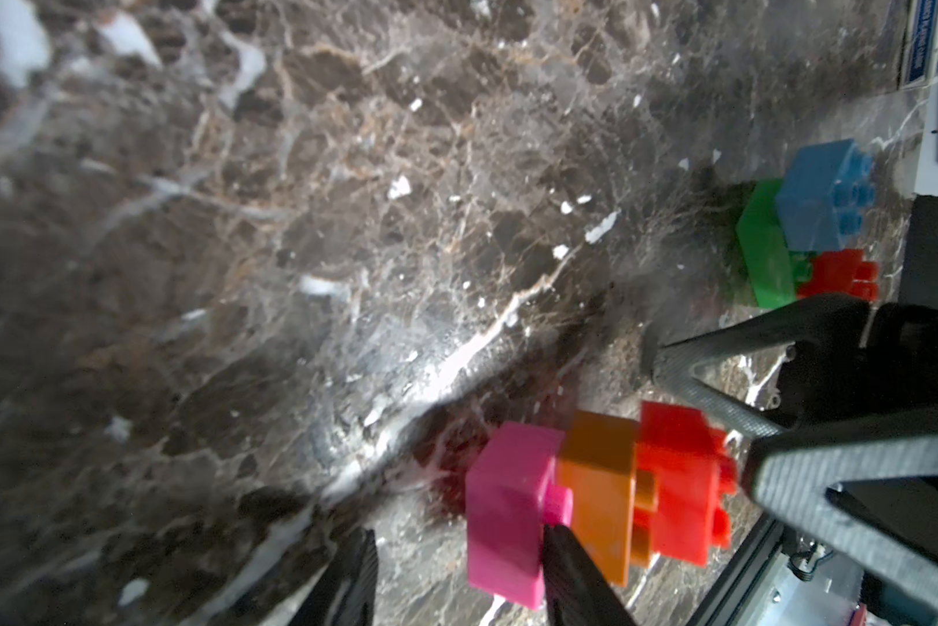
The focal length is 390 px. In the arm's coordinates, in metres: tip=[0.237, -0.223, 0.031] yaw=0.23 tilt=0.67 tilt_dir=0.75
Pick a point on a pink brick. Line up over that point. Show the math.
Pink brick: at (501, 513)
Going straight down, the gripper lands at: (415, 503)
Gap right in the image ≈ 0.010 m
Gap up in the image ≈ 0.007 m, ignoring height (the point only appears below the landing spot because of the viewpoint)
Image right, in the arm's axes = (cos(yaw), sin(yaw)) = (cos(0.23), sin(0.23)) = (0.974, 0.228)
Image up, in the arm's axes = (-sin(yaw), cos(yaw)) = (-0.228, 0.974)
Move = gap right × image right + gap up × image up = 0.010 × (0.974, 0.228) + 0.007 × (-0.228, 0.974) = (0.008, 0.009) m
New position = tip + move = (0.237, -0.223) + (0.008, 0.009) = (0.245, -0.214) m
Length of the move = √(0.008² + 0.009²) = 0.012 m
Lined up to begin with (within 0.02 m)? 0.012 < 0.02, so yes
